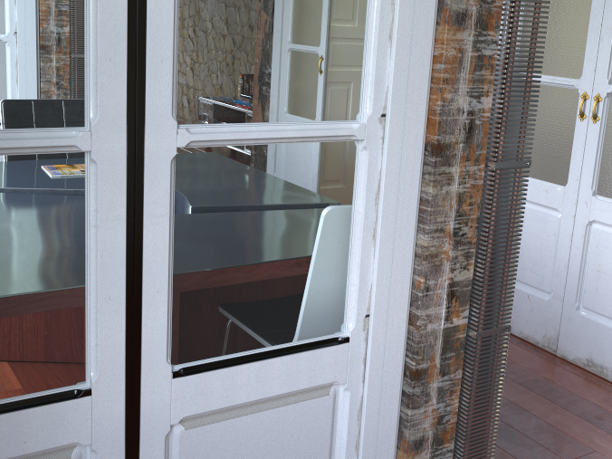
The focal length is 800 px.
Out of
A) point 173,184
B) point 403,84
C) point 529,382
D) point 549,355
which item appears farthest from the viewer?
point 549,355

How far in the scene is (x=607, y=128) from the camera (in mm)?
3174

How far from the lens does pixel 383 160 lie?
1.62m

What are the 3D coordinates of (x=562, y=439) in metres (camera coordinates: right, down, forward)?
(0.89, 0.73, 2.80)

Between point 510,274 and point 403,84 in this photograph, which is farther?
point 510,274

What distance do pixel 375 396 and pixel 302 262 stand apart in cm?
38

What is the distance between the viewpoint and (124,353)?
1422mm

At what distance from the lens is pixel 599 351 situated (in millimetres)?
3301

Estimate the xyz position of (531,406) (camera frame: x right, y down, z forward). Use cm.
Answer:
(85, 66, 303)

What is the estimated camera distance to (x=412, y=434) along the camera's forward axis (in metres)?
1.84

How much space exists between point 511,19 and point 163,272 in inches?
34.7

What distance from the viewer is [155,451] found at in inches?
59.4

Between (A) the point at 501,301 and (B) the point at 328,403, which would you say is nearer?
(B) the point at 328,403

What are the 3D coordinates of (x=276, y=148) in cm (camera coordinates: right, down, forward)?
(-6, -15, 150)

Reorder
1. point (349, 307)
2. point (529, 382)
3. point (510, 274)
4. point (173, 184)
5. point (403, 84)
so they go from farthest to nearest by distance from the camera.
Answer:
point (529, 382)
point (510, 274)
point (349, 307)
point (403, 84)
point (173, 184)

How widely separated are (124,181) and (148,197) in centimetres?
5

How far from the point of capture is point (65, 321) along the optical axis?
53.7 inches

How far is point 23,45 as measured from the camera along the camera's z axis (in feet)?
3.98

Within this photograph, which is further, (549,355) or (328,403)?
(549,355)

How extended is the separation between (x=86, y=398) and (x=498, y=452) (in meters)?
1.71

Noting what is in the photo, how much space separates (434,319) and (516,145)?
424 mm

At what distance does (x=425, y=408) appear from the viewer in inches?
72.5

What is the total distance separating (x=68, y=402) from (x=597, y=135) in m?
2.50
